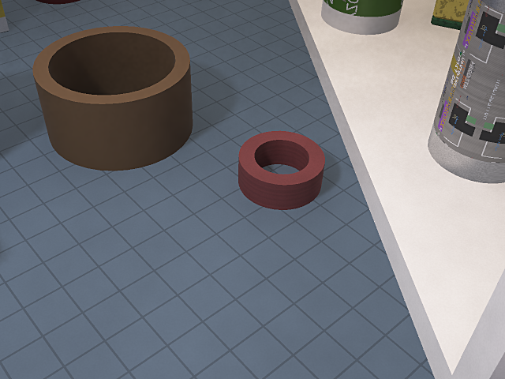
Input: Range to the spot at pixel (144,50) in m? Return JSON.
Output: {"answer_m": 0.388}
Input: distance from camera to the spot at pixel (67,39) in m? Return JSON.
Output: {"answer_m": 0.372}
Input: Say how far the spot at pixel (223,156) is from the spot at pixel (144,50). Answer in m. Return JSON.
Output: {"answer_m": 0.094}
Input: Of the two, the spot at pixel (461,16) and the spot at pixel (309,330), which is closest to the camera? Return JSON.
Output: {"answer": "spot at pixel (309,330)"}
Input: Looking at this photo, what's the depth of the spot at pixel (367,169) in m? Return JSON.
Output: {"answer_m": 0.333}
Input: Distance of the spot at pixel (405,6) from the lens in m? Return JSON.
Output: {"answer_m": 0.499}
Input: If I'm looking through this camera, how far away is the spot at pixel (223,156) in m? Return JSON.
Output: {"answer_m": 0.364}
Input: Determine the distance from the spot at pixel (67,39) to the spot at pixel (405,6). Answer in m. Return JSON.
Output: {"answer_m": 0.287}
